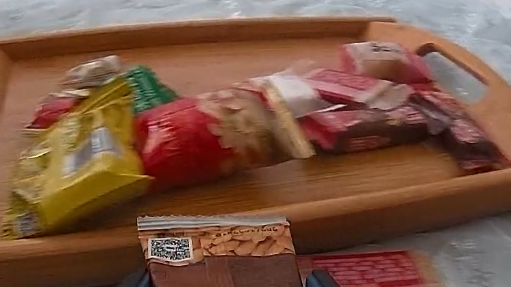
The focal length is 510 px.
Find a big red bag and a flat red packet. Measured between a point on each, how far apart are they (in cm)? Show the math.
Big red bag: pixel (208, 142), depth ≈ 23.3 cm
Flat red packet: pixel (364, 272), depth ≈ 20.3 cm
Offset across the image ≈ 8.5 cm
Depth offset = 23.3 − 20.3 = 3.0 cm
Straight-line distance = √(offset across the image² + depth offset²) = √(8.5² + 3.0²) = 9.0 cm
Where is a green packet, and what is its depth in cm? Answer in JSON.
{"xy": [151, 85], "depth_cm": 29.2}
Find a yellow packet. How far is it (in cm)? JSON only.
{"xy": [78, 174], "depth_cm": 20.0}
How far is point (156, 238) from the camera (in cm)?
16.3
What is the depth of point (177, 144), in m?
0.23
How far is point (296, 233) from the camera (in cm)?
21.0
